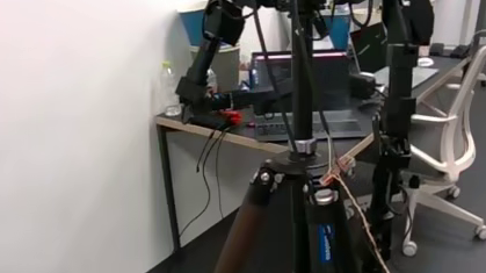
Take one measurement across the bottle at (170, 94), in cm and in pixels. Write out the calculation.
Physical size ≈ 20.7 cm
Opposite edges: (164, 62), (174, 115)
Apparent size = sqrt((174 - 164)^2 + (115 - 62)^2) = 54 px
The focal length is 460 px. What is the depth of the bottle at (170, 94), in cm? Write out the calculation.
Distance = focal length * physical size / apparent size = 460 * 20.7 / 54 = 176.3 cm
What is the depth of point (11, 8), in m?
1.24
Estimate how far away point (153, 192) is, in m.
1.89
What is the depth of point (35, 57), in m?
1.33
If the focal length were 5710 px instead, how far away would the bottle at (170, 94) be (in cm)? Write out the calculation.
Distance = focal length * physical size / apparent size = 5710 * 20.7 / 54 = 2188.8 cm
